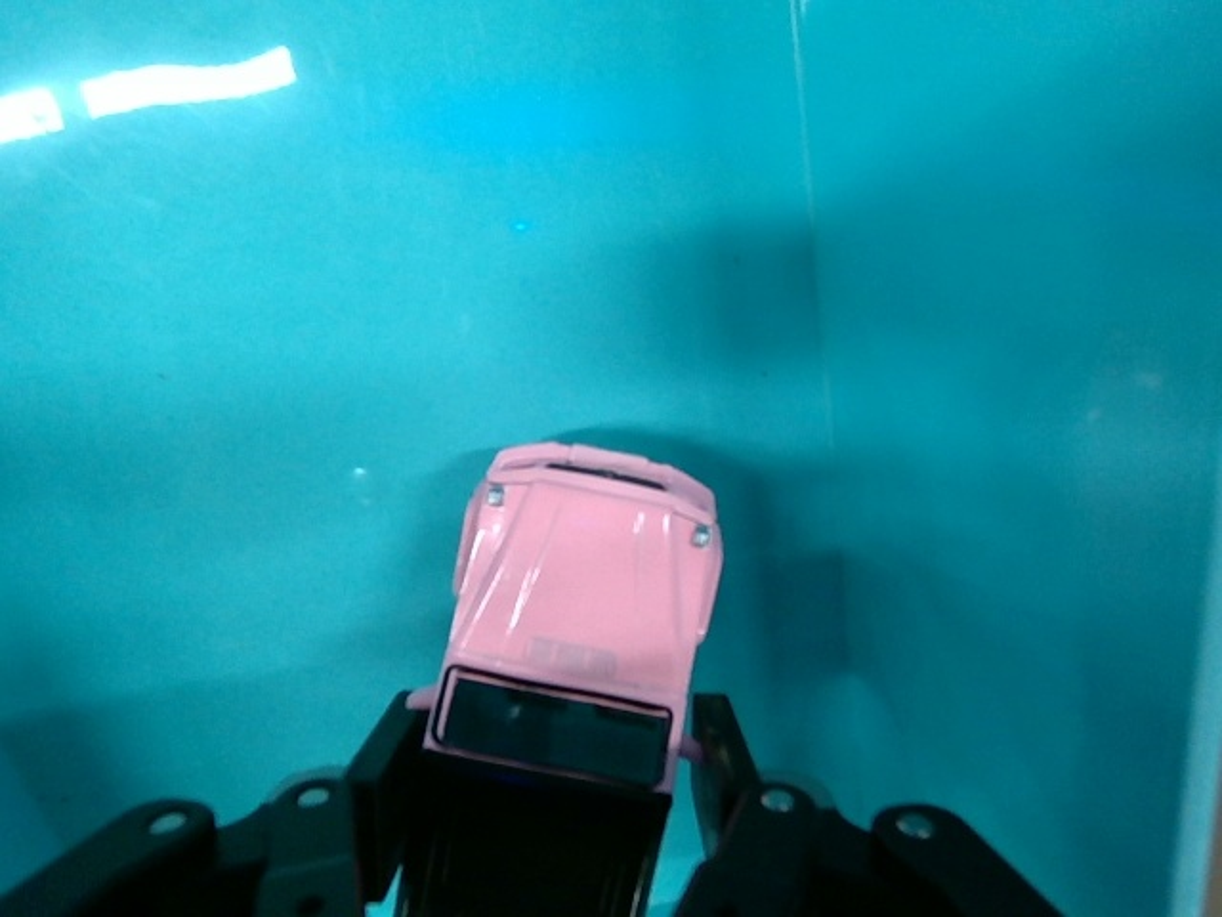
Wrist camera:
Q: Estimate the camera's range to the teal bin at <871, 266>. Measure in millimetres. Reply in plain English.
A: The range from the camera to the teal bin at <871, 266> is 147mm.
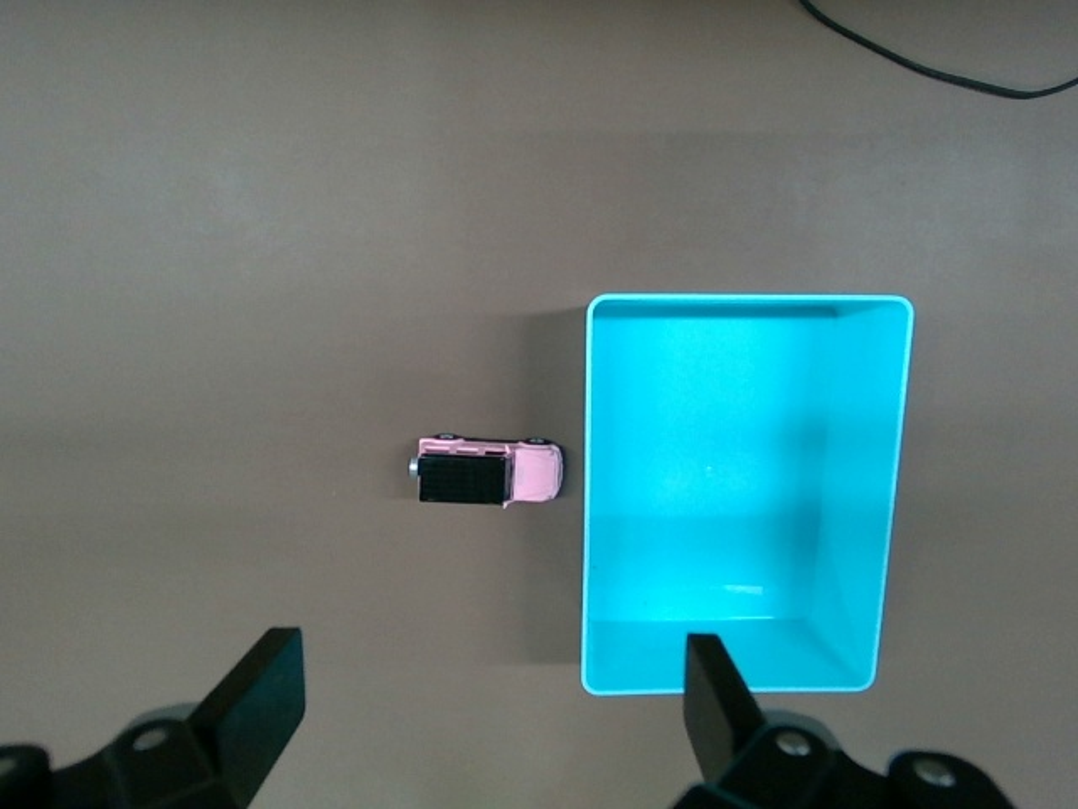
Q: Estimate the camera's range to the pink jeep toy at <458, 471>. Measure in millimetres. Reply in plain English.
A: The range from the camera to the pink jeep toy at <458, 471> is 547mm.
